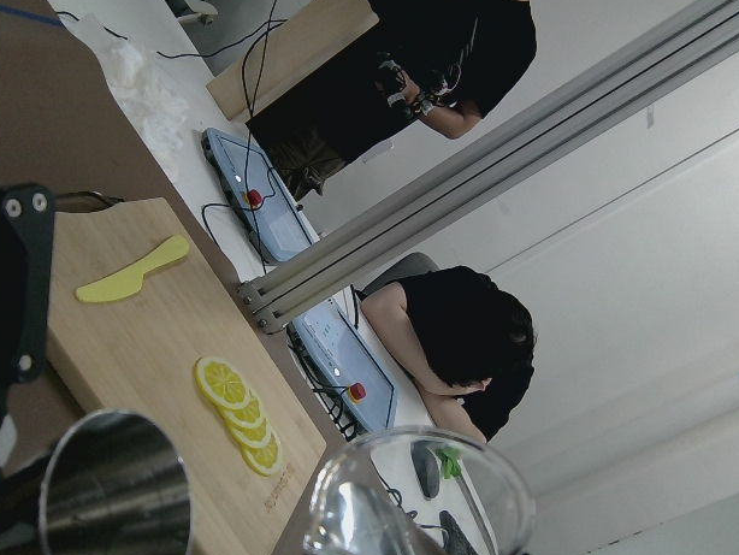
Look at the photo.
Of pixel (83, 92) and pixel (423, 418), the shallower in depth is pixel (83, 92).
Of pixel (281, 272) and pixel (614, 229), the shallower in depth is pixel (281, 272).
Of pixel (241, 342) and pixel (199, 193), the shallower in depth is pixel (241, 342).
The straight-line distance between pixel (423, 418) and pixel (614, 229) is 1.522 m.
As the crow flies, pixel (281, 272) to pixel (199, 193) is 0.384 m.
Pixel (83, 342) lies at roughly 0.399 m from the camera.
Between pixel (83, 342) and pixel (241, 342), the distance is 0.197 m.
